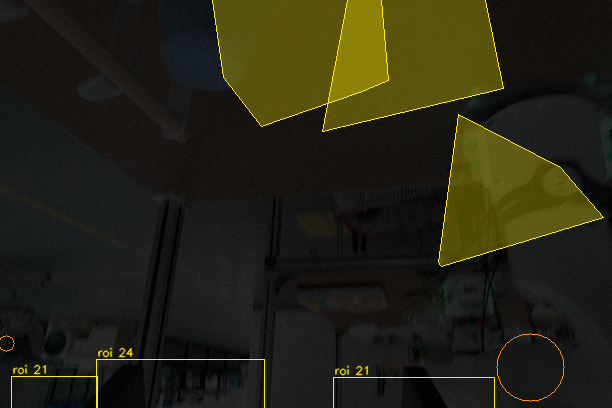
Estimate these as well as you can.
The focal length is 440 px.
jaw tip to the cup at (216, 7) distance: 209 mm.
